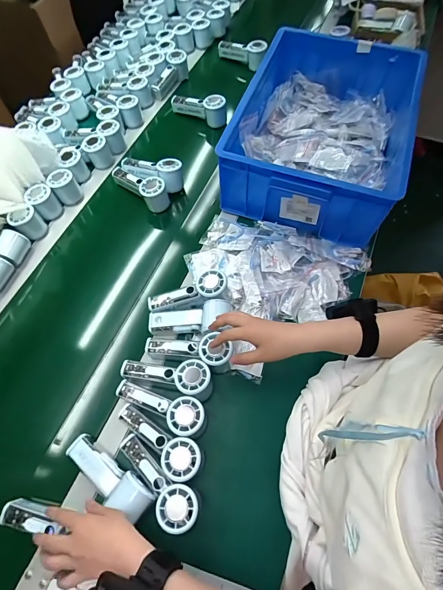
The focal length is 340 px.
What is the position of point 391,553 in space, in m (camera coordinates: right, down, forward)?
(0.102, 0.155, 0.201)

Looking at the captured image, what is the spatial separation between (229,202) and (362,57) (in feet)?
1.518

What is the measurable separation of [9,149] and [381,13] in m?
1.009

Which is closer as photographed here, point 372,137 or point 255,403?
point 255,403

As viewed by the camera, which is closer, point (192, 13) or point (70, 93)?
point (70, 93)

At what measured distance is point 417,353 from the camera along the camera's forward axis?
280 mm

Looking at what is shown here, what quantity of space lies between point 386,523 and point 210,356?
0.369 meters

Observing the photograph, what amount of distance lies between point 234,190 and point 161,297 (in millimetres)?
283

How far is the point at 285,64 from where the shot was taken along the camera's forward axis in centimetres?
79.1

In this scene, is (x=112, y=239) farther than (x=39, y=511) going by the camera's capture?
Yes

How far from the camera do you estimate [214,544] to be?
48.6 cm

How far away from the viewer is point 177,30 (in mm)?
986

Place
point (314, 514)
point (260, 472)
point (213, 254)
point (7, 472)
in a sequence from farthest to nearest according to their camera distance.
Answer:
point (7, 472) → point (213, 254) → point (260, 472) → point (314, 514)

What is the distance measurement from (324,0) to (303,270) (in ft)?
3.793

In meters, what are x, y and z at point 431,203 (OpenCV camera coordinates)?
(0.999, -0.436, 1.594)

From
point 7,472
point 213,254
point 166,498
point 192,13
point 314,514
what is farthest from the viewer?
point 192,13

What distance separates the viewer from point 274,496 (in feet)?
1.728

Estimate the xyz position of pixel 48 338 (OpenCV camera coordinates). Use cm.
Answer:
(-50.3, 12.5, 97.4)

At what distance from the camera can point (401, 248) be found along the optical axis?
5.402 feet

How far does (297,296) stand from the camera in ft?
2.084

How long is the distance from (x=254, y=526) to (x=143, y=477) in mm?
182

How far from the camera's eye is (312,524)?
415mm

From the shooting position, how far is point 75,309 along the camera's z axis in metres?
1.009
